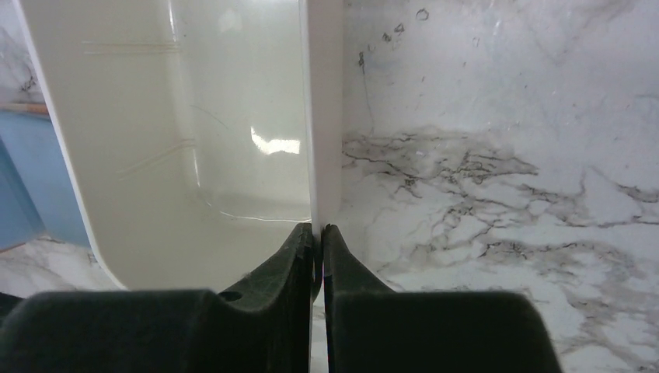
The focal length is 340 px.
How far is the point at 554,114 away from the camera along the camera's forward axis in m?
0.167

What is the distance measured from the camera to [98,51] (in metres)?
0.147

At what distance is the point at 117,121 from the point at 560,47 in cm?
21.0

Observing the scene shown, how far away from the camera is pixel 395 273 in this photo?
22.1 centimetres

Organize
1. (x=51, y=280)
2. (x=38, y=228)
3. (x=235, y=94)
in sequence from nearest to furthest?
(x=235, y=94), (x=38, y=228), (x=51, y=280)

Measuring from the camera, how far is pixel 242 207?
0.702 feet

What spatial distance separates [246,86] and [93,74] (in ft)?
0.228

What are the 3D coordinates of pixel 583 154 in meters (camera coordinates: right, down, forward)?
(0.129, -0.018, 0.171)

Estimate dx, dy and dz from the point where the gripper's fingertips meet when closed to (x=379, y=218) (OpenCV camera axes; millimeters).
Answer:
(35, 0, 59)

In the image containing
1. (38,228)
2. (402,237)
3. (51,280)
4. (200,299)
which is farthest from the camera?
(51,280)

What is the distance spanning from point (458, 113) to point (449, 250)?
84 mm

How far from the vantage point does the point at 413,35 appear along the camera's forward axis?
0.165 meters

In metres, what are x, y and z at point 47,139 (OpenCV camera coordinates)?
(-0.169, -0.029, 0.198)

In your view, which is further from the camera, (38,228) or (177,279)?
(38,228)

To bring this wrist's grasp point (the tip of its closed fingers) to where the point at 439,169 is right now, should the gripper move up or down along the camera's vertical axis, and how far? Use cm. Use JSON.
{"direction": "up", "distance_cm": 3.0}

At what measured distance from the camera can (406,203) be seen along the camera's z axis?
20.0 cm

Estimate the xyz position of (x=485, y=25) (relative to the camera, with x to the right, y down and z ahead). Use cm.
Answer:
(7.3, -7.7, 15.8)

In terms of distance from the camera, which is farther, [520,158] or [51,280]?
[51,280]

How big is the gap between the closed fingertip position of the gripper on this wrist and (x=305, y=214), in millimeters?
61

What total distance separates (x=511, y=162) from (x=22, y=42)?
0.978 ft

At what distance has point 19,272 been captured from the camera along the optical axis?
0.297 meters

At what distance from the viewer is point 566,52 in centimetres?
15.5

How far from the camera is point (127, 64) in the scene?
161 millimetres

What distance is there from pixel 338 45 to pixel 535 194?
132mm

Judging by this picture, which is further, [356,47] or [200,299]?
[356,47]

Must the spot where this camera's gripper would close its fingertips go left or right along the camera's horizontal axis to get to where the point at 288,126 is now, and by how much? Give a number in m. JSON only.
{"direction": "left", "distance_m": 0.019}

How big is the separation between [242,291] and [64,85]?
0.402 ft
